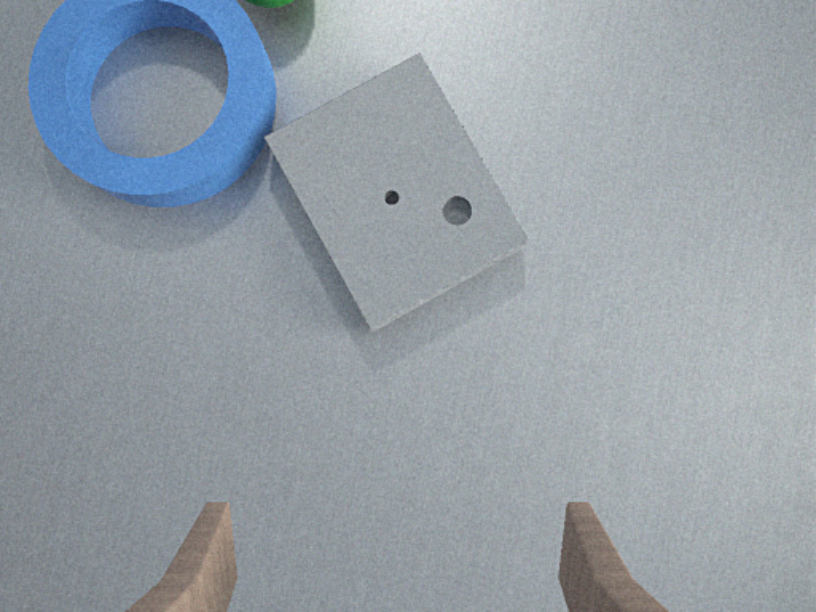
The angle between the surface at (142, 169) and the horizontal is 0 degrees.
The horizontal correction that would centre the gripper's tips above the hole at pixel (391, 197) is 11.1 cm.
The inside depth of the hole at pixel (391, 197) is 0.7 cm.
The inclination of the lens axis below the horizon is 85 degrees.
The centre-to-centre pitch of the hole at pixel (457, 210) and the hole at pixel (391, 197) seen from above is 3.0 cm.
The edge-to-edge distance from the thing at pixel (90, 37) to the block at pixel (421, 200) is 0.5 cm.
